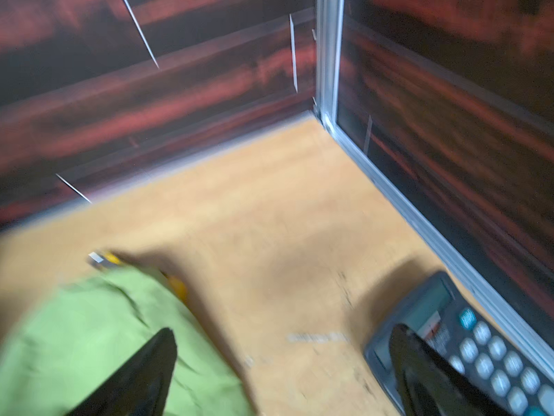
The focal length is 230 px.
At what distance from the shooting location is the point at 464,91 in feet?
0.762

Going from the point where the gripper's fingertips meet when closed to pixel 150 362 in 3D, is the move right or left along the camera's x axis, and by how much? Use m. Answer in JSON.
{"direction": "left", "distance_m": 0.044}

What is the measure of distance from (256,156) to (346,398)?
1.137 feet

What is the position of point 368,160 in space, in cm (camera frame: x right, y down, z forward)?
(17.7, -8.6, 44.4)

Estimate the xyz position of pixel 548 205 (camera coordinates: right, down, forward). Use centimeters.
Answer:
(24.0, -0.2, 20.1)

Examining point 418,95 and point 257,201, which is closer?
point 418,95

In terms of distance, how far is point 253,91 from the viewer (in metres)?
0.436

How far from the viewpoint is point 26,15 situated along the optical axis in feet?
0.878

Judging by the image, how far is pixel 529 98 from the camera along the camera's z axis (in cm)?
18.6

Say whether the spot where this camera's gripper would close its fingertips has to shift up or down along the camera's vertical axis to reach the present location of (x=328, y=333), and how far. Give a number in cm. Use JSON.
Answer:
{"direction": "down", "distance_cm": 7.6}

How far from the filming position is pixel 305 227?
0.327 metres

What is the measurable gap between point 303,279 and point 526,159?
24.1 centimetres

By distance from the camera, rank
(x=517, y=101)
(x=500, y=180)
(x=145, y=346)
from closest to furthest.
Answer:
(x=145, y=346)
(x=517, y=101)
(x=500, y=180)

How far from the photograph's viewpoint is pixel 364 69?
14.34 inches

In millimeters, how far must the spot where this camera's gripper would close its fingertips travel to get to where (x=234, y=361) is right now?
187

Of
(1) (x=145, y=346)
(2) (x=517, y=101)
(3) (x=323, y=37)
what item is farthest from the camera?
(3) (x=323, y=37)

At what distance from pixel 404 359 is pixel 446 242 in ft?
1.058

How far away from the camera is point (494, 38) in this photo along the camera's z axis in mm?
195

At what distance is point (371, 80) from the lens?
0.357 metres

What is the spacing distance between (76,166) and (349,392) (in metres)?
0.509

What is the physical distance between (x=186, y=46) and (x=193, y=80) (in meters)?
0.046

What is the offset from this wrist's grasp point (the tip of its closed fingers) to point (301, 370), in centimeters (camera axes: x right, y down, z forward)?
(2.4, 10.3, 13.9)

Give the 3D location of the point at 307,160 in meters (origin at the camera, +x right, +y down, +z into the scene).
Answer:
(0.054, -0.078, 0.404)

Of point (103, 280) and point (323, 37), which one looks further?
point (323, 37)

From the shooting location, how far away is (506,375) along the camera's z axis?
7.56 inches

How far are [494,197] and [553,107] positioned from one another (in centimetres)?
9.5
